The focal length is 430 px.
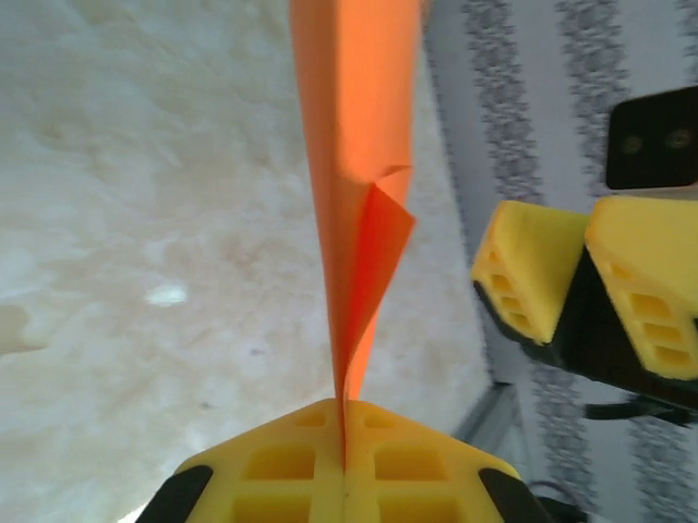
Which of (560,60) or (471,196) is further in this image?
(471,196)

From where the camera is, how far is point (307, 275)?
0.371 m

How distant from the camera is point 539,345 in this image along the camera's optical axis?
0.162 m

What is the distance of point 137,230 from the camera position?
0.841ft

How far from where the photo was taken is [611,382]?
151 millimetres

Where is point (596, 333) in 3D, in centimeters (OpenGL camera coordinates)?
(9.6, -2.6, -16.1)

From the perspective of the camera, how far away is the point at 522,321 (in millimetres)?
157

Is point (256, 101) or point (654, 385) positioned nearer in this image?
point (654, 385)

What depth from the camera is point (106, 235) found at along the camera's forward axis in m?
0.241

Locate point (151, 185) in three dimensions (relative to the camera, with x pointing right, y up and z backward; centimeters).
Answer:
(-11.9, 5.0, -26.6)

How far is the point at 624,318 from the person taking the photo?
0.115m

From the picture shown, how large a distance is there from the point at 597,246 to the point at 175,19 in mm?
309

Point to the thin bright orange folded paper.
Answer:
[351,142]

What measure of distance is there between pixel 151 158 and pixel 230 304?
0.110 metres

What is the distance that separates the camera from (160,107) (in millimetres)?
278

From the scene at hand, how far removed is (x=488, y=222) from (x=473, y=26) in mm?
316

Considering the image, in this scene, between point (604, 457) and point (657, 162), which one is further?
point (604, 457)

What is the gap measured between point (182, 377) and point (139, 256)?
0.261 feet
